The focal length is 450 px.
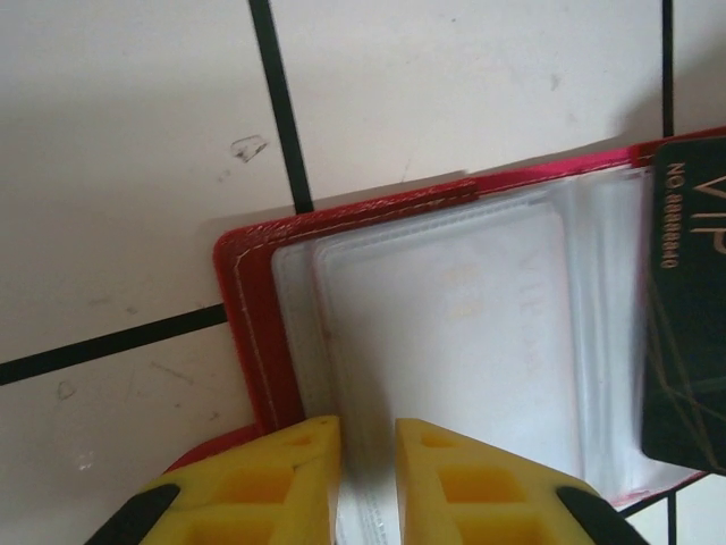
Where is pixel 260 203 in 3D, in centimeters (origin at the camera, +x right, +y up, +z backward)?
(-2.0, 1.4, -8.8)

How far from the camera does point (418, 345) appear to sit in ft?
0.311

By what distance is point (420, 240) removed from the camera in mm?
90

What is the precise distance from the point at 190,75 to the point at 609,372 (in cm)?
11.9

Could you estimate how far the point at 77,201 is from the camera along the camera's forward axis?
78 millimetres

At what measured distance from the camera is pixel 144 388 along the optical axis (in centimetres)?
8.7

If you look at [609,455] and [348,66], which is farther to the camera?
[609,455]

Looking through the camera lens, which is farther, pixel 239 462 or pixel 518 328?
pixel 518 328

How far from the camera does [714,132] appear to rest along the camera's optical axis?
0.119 m

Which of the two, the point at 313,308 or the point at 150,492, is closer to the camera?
the point at 150,492

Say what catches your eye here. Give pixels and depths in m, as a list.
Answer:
- thin dark card (692, 318): 0.110 m

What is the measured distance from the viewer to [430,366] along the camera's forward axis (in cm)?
9.7

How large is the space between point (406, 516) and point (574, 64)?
4.07 inches

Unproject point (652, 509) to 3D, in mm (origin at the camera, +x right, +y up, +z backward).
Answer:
(97, -78, -147)

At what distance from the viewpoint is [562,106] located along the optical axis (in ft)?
0.346

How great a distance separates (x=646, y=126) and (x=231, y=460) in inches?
4.88

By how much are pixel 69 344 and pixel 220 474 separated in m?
0.039

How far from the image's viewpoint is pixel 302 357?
0.089 m
